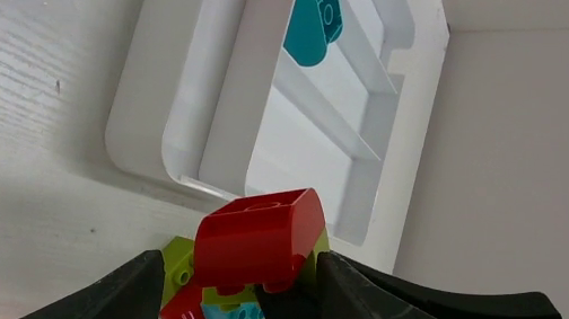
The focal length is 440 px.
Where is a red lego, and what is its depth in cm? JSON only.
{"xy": [259, 239], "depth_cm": 14.8}
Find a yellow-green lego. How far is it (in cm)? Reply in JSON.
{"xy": [178, 250], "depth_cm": 27.3}
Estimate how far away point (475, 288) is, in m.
0.740
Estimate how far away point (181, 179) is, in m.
0.215
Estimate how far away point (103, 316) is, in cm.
9.2
